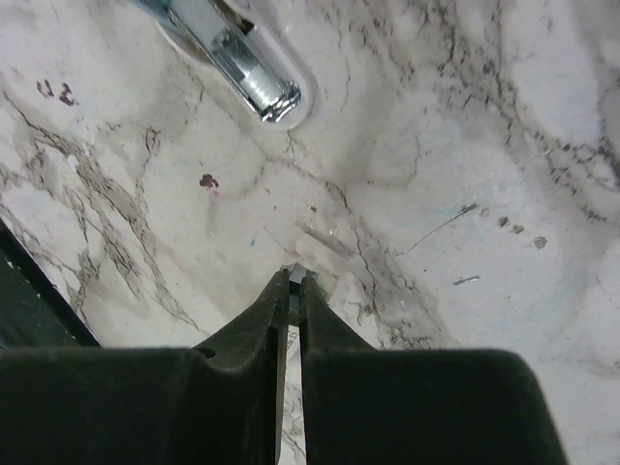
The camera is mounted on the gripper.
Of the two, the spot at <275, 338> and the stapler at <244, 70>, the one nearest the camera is the spot at <275, 338>.
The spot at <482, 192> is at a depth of 16.2 cm.
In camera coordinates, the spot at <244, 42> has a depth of 13.8 cm.
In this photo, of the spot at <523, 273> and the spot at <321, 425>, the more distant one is the spot at <523, 273>.
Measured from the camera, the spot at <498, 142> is 15.2 cm away.
